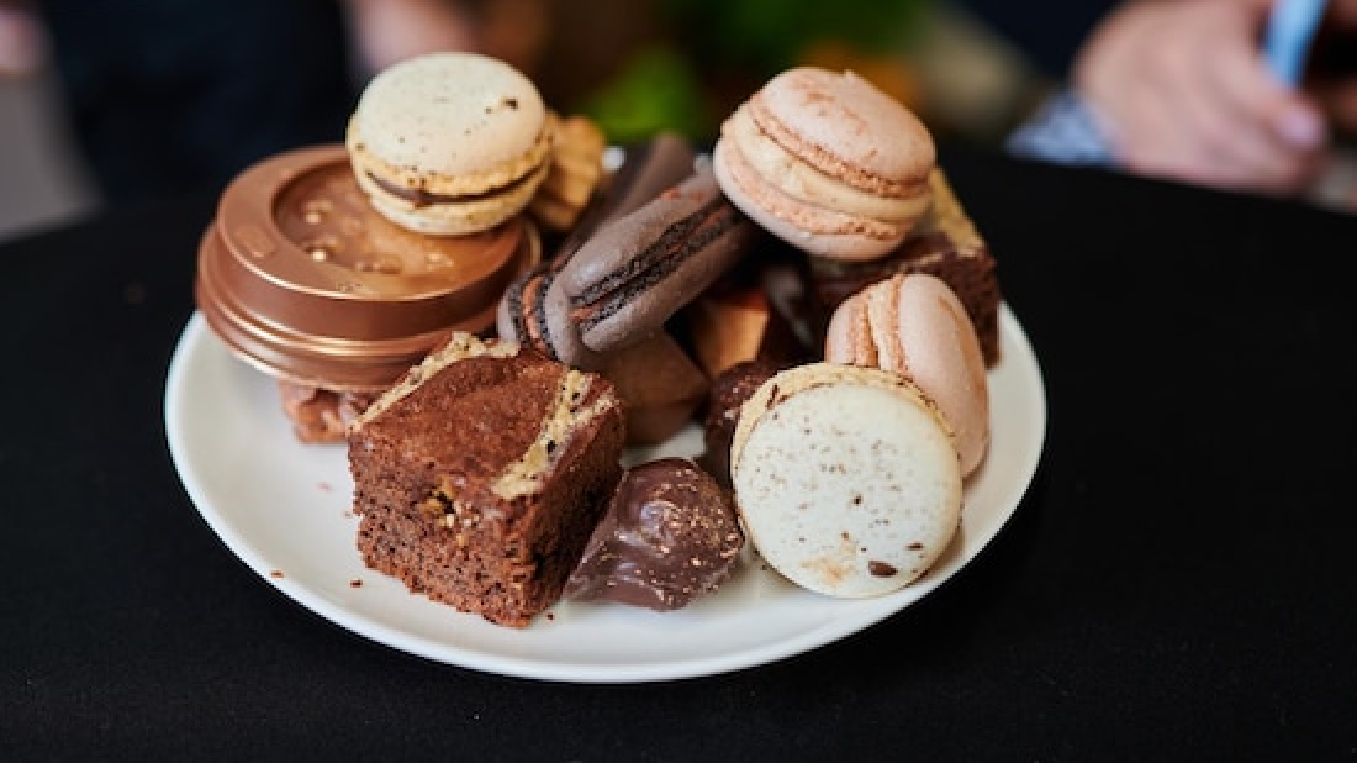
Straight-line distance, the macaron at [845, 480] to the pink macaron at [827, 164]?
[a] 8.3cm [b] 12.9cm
a
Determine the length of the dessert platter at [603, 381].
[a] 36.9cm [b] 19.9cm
b
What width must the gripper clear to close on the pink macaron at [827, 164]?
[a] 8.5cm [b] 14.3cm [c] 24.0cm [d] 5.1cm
d
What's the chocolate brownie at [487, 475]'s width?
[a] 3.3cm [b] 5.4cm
b
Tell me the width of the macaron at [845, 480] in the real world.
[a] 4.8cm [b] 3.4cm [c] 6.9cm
a
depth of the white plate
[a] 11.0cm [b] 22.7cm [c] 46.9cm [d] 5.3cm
c
